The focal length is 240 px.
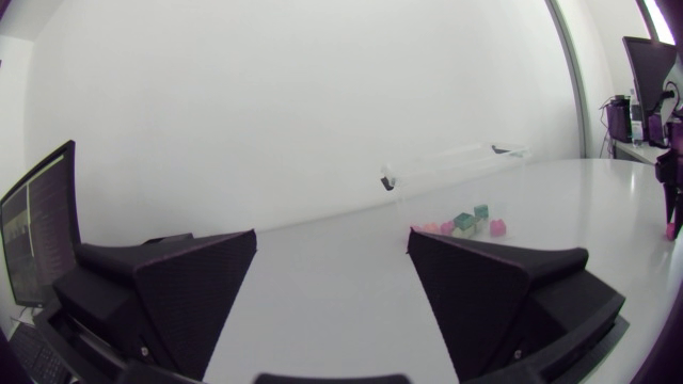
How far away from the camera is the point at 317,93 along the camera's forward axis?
75.0 centimetres

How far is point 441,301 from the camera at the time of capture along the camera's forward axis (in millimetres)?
73

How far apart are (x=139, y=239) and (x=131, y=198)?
7.20 inches

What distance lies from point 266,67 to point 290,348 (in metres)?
0.768

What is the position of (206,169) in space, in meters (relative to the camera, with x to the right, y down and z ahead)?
(-0.435, -0.017, 0.764)

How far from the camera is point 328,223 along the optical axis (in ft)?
2.479

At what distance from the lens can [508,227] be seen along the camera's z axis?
1.235 feet

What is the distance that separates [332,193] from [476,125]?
0.603 metres

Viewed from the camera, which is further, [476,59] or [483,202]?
[476,59]

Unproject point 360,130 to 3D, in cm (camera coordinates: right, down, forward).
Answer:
(9.3, -14.1, 77.4)

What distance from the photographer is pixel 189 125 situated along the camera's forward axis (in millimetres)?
739

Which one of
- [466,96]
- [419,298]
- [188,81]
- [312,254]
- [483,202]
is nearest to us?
[419,298]

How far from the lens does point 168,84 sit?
71.0 cm

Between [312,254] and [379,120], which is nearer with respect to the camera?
[312,254]

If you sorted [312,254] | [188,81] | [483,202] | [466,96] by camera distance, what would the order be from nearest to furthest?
[483,202] < [312,254] < [188,81] < [466,96]

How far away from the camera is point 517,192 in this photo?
351 mm

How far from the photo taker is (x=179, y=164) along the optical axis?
0.756m

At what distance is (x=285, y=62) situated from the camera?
729mm

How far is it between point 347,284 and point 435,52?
80.7 cm

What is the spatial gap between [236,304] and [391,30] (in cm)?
91.7

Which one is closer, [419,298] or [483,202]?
[419,298]

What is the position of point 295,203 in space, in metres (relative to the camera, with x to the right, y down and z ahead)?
(-0.121, 0.097, 0.796)

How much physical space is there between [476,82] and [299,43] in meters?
0.675
